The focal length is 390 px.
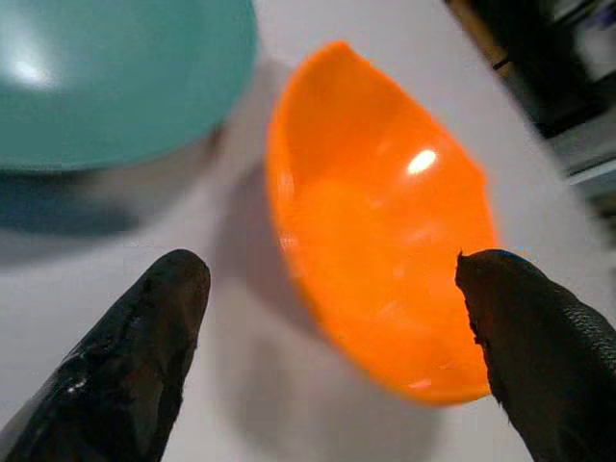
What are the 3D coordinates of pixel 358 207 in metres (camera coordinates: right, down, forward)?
(0.031, -0.012, 0.241)

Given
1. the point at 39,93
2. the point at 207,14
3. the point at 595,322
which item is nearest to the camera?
the point at 595,322

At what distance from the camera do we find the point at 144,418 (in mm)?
66

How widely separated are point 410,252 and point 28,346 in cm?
19.5

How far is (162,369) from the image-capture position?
7.2cm

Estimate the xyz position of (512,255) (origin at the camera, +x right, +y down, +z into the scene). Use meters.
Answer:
(0.047, 0.007, 0.089)

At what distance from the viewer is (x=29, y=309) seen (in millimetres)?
121

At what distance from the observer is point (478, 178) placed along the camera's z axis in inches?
9.41

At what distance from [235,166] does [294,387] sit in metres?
0.107

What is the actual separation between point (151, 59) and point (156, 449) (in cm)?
15.5

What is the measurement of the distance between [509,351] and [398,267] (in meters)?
0.162

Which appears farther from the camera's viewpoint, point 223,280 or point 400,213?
point 400,213

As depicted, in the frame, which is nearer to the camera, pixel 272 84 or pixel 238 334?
pixel 238 334

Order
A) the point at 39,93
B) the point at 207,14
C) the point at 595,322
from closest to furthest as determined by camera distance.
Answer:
1. the point at 595,322
2. the point at 39,93
3. the point at 207,14

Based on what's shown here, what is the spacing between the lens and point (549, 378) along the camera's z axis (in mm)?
68

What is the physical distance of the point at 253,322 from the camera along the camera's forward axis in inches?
6.66

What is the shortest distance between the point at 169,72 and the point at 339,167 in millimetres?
106

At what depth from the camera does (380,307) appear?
0.223 m

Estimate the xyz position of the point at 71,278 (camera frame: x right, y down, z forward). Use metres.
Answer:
(-0.080, 0.018, 0.131)

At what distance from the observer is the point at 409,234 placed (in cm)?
24.6

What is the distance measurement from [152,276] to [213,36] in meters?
0.149

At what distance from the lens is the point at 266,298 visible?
177 millimetres
